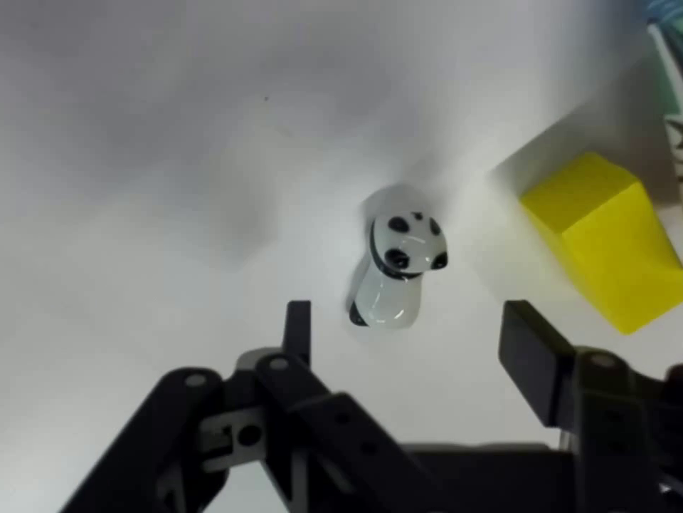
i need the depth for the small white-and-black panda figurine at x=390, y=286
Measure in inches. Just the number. 7.7
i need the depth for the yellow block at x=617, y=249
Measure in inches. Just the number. 7.3
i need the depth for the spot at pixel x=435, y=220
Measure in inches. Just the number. 7.8
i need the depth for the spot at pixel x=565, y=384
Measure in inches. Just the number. 5.0
